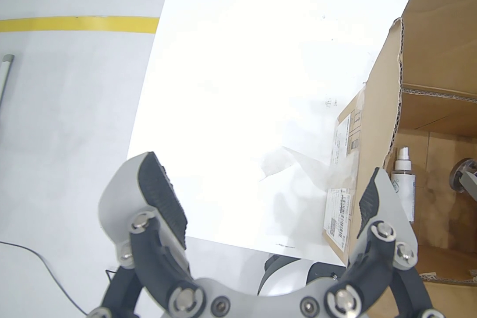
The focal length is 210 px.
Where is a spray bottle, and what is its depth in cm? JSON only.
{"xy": [404, 185], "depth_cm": 36.3}
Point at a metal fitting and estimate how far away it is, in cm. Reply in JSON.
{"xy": [458, 172], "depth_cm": 30.8}
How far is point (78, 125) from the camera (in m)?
1.107
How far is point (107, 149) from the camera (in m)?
1.087
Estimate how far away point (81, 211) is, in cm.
105.9
